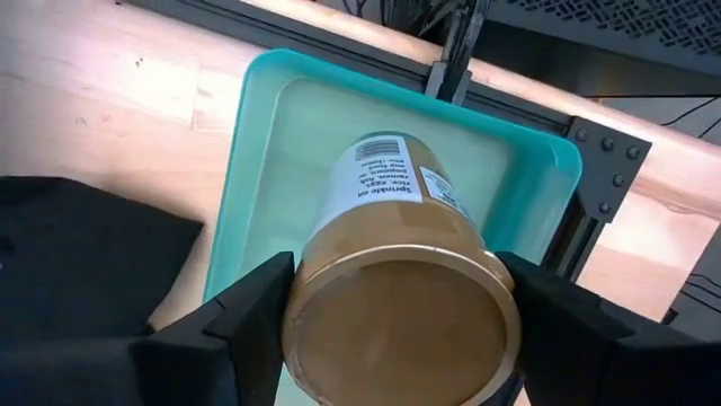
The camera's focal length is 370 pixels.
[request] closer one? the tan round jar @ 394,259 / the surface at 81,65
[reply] The tan round jar @ 394,259
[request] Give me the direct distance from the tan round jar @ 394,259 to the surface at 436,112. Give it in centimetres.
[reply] 18.5 centimetres
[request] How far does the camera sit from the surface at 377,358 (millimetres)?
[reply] 90 millimetres
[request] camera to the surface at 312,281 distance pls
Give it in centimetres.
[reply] 8.0 centimetres
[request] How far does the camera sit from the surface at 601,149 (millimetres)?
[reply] 247 millimetres
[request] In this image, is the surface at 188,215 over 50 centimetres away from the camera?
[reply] No
